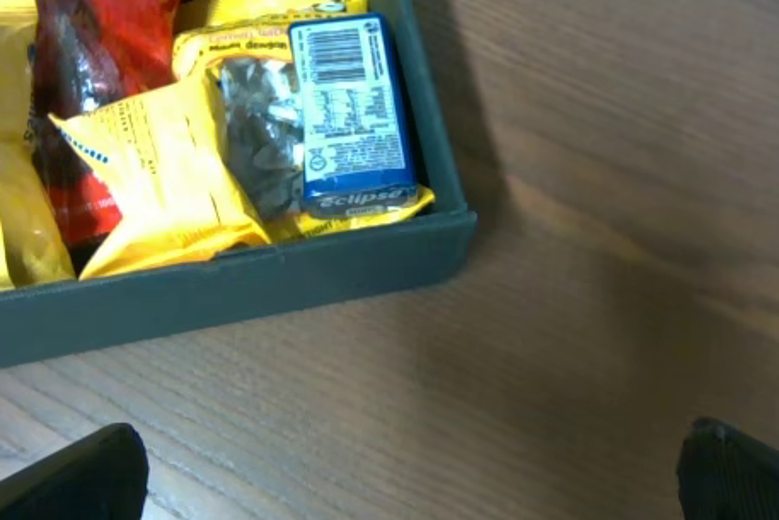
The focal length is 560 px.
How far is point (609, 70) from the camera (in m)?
0.291
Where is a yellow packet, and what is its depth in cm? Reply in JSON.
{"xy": [145, 140], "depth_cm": 17.7}
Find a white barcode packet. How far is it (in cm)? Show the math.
Location: (357, 162)
Edge pixels: (304, 121), (403, 110)
Size in the image = sqrt((403 - 304)**2 + (121 - 110)**2) = 100 px
True size ~ 3.5 cm
Distance = focal length * true size / size in the image = 560 * 3.5 / 100 = 19.6 cm
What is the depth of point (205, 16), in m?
0.263
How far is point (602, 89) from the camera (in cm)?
28.7
